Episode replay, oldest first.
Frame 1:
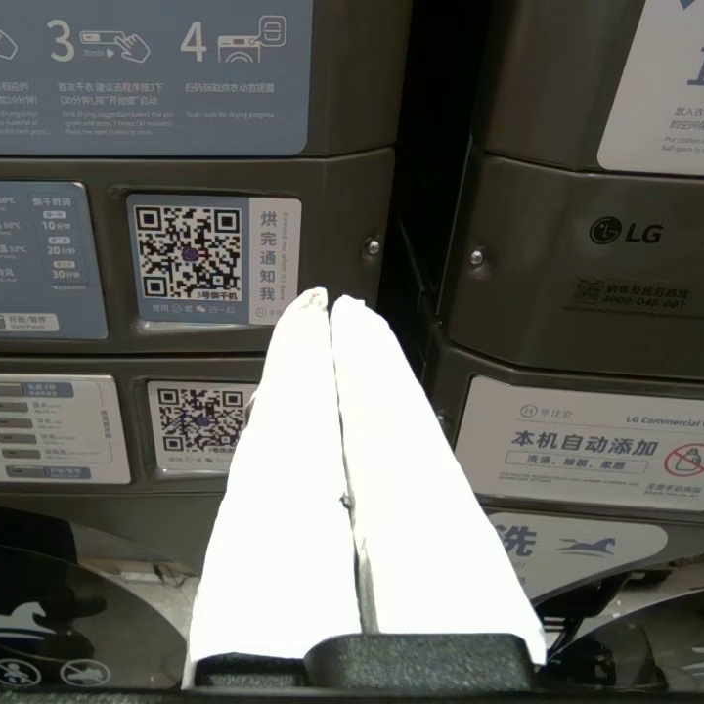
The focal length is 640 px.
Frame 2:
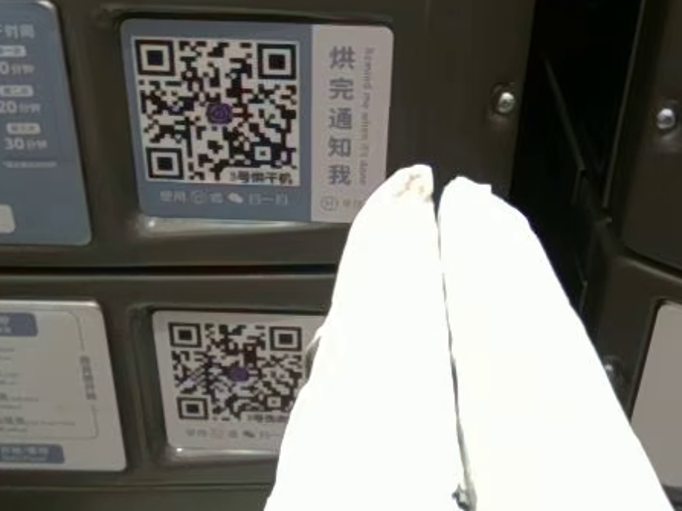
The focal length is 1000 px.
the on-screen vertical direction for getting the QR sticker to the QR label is down
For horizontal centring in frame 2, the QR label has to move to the right.
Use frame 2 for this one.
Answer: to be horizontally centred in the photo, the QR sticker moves right.
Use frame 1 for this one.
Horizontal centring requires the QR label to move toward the right.
